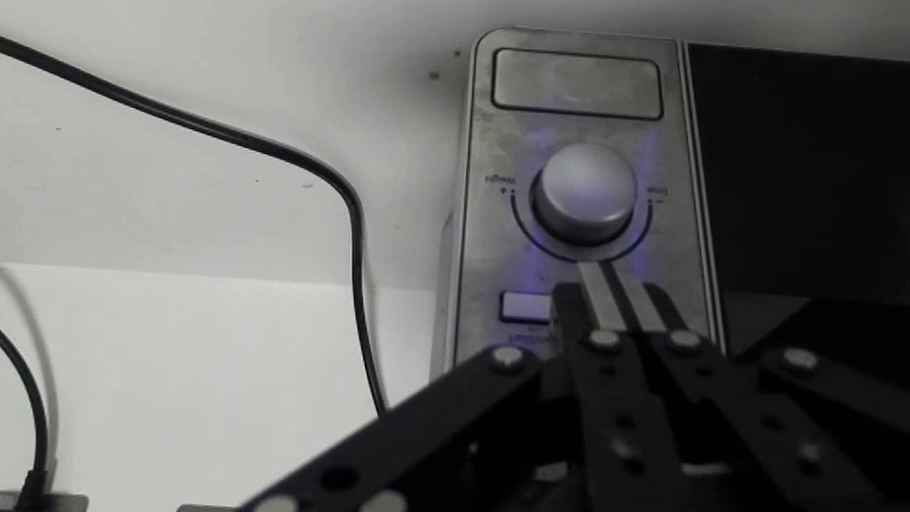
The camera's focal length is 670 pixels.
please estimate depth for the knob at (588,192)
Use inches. 8.1
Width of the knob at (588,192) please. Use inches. 1.2
